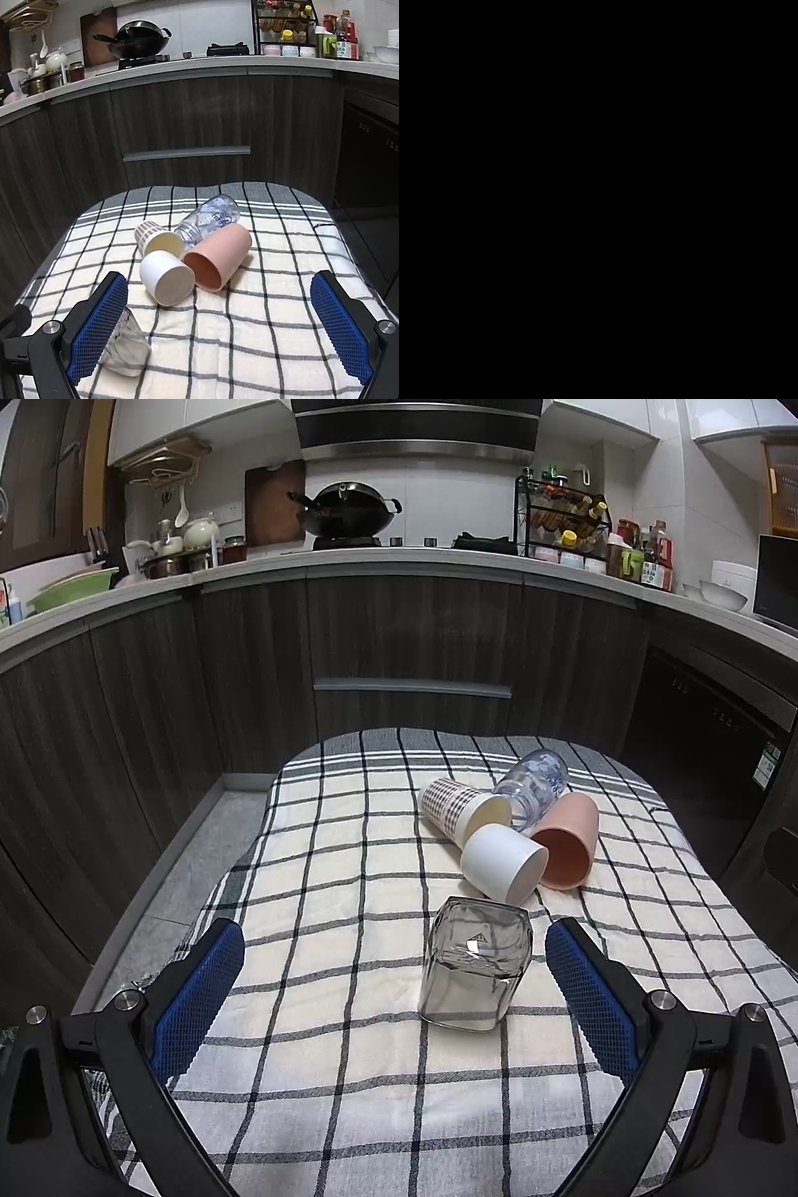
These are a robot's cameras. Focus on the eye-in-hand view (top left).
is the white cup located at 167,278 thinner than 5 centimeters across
No
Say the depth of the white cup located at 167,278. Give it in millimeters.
329
